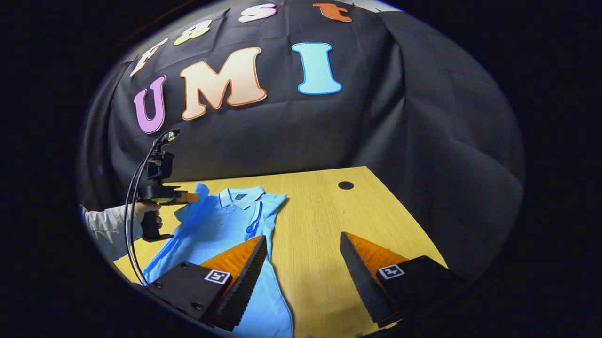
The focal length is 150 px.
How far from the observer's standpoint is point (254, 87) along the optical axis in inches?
17.58

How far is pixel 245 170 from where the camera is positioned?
24.21 inches

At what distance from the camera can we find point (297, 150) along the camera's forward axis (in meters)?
0.594

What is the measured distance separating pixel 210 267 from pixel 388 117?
0.779 metres

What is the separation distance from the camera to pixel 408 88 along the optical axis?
1.579ft

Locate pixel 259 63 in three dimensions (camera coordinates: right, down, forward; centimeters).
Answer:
(-15.7, -47.2, 40.4)

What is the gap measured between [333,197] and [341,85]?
0.473 m

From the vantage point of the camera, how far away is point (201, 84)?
383mm

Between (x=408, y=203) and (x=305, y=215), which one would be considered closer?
(x=305, y=215)

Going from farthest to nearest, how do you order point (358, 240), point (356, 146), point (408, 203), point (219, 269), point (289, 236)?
point (408, 203) → point (356, 146) → point (289, 236) → point (358, 240) → point (219, 269)

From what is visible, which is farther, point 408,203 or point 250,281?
point 408,203

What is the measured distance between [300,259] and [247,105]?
0.566 m

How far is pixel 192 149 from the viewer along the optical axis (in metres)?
0.520

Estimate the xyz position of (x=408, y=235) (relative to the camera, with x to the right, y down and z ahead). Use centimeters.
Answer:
(25.6, 17.1, 25.9)

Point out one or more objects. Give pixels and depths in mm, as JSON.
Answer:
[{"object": "shirt", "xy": [221, 229], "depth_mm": 340}]

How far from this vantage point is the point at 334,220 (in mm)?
358

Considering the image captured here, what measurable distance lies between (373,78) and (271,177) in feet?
2.194

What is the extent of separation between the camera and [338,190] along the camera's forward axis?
1.580ft
